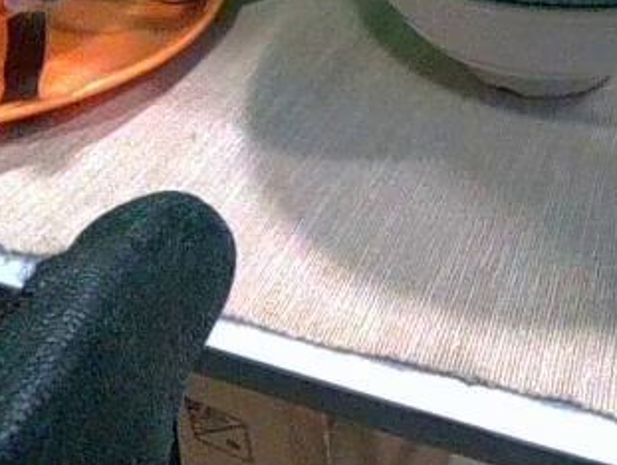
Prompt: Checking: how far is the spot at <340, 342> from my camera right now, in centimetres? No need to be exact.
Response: 23 cm

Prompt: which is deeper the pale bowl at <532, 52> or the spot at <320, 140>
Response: The spot at <320, 140>

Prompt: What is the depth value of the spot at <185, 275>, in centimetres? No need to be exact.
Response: 9 cm

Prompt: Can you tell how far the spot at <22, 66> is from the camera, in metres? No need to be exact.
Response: 0.34 m

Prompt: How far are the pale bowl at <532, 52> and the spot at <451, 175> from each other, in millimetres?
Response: 50 mm

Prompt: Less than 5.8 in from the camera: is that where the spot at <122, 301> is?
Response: Yes

